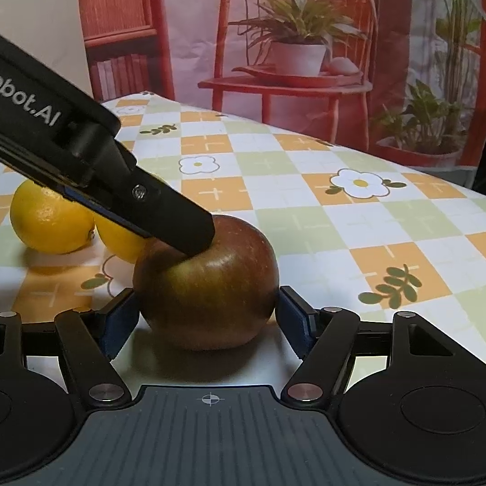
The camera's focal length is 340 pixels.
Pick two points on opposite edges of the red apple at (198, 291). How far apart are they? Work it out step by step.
Real size ≈ 5.7 cm
Opposite edges: (142, 315), (276, 260)
Size in pixels = √((276 - 142)² + (315 - 260)²) = 145 px
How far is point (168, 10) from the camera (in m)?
0.680
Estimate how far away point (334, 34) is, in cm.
70.8
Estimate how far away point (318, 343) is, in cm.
7.5
